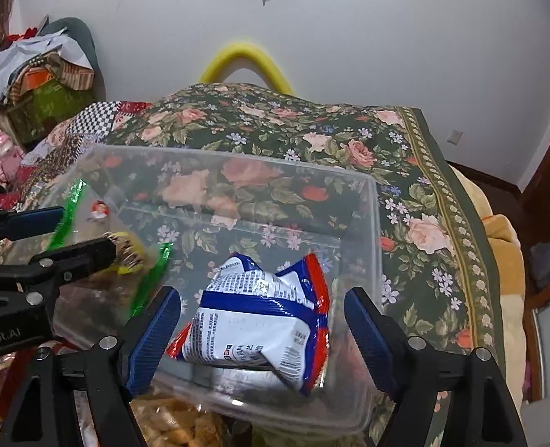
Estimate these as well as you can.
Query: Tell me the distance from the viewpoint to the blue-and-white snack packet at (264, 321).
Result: 0.130 meters
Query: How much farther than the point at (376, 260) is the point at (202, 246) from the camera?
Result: 0.087 meters
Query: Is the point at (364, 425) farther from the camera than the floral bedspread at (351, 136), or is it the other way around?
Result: the floral bedspread at (351, 136)
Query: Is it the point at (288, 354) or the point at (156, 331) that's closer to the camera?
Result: the point at (156, 331)
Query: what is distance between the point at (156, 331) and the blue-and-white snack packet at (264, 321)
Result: 0.064 meters
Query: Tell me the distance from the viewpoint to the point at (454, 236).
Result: 0.228 meters
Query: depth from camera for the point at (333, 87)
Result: 1.140 meters
